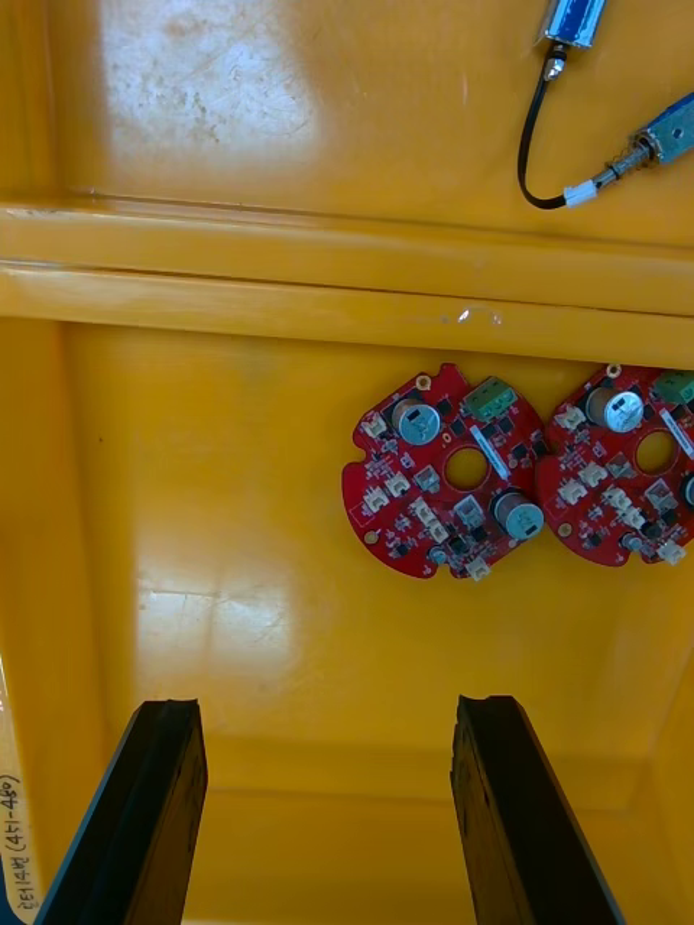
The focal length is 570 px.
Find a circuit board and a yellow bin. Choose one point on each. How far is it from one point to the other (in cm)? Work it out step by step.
Circuit board: pixel (404, 506), depth ≈ 24.2 cm
Yellow bin: pixel (201, 270), depth ≈ 16.0 cm
Gap across the image ≈ 10.0 cm
Depth gap = 24.2 - 16.0 = 8.2 cm
Total distance = sqrt(gap across the image^2 + depth gap^2) = sqrt(10.0^2 + 8.2^2) = 12.9 cm
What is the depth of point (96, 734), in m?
0.295
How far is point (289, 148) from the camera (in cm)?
20.7
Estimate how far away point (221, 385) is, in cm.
23.7
